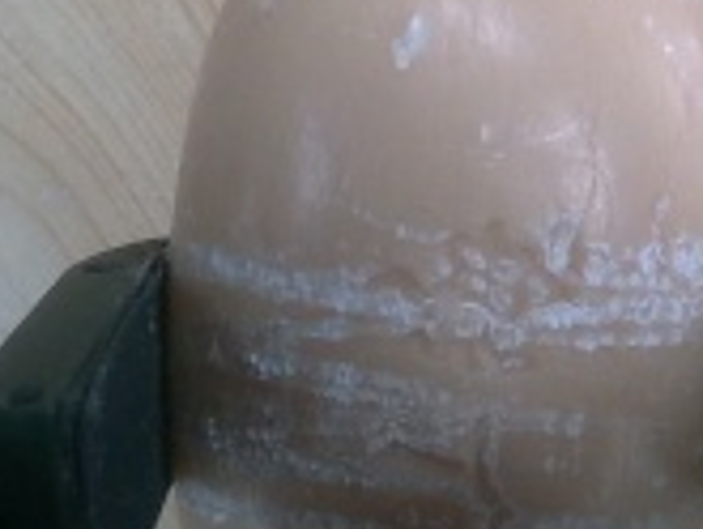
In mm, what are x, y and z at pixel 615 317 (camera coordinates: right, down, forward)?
(21, 4, 73)

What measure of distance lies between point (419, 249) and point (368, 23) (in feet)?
0.058

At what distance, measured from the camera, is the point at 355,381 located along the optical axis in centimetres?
7.4

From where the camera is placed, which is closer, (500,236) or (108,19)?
(500,236)

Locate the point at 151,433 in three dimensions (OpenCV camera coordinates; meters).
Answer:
(-0.018, 0.015, 0.082)

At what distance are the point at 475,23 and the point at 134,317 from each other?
0.037 meters

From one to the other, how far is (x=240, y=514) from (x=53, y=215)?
98 mm

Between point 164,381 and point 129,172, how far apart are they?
0.084 metres

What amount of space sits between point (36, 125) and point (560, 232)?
0.116 meters

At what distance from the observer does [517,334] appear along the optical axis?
7.2cm

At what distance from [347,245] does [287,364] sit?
0.037 feet

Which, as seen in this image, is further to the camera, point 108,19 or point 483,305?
point 108,19

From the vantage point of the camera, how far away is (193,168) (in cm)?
7.9

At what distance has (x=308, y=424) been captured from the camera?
0.249 ft

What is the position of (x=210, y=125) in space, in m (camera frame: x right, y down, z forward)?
(-0.011, -0.011, 0.077)

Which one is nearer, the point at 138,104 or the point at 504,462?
the point at 504,462

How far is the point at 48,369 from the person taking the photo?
0.070 meters

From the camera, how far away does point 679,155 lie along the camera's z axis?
72 mm

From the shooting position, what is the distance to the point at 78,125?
0.161m

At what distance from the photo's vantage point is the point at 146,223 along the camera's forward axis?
16.5 cm

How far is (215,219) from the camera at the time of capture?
0.250 feet
